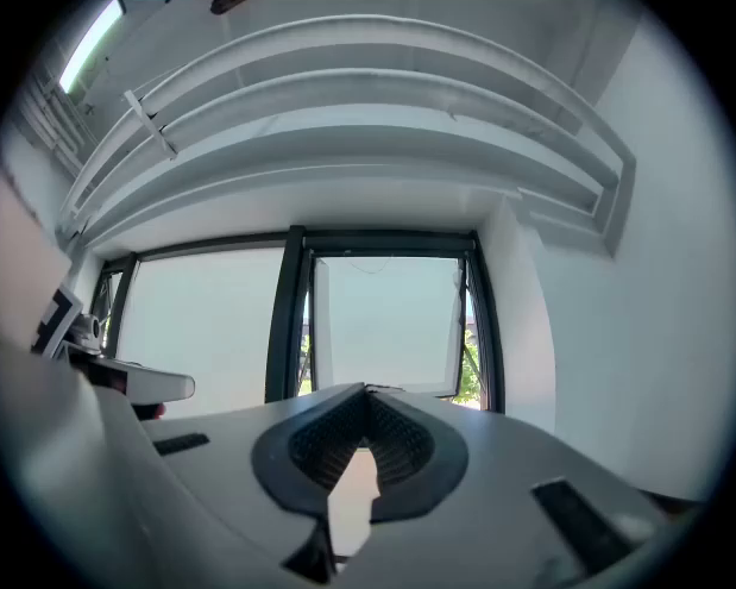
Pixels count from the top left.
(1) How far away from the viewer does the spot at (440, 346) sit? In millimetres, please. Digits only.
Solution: 932
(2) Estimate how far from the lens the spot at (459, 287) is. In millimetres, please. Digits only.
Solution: 906
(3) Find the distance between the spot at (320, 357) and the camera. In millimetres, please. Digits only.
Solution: 926
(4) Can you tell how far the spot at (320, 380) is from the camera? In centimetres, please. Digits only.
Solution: 92.5
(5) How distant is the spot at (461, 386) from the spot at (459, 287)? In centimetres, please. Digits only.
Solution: 56.8
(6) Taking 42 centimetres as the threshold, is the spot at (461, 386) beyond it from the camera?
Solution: yep
